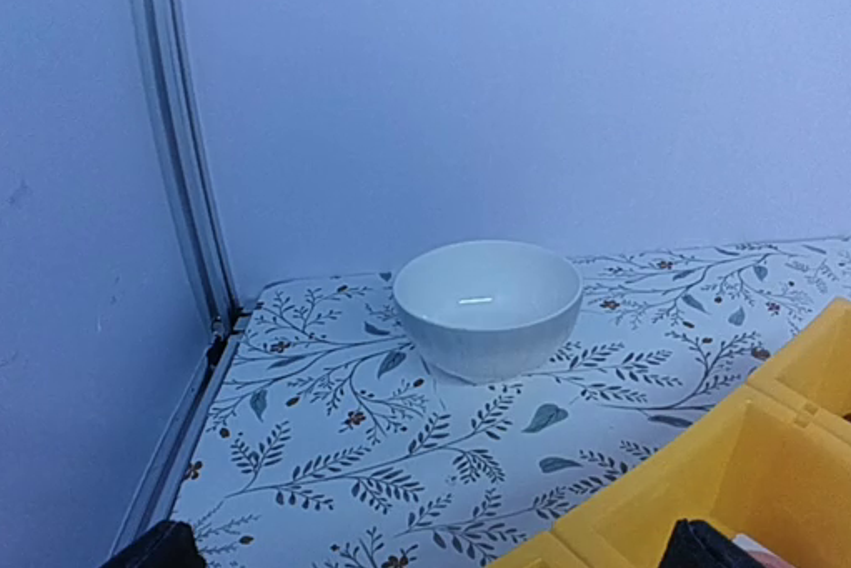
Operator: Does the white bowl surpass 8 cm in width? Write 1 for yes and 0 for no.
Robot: 1
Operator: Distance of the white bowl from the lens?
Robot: 39.6 cm
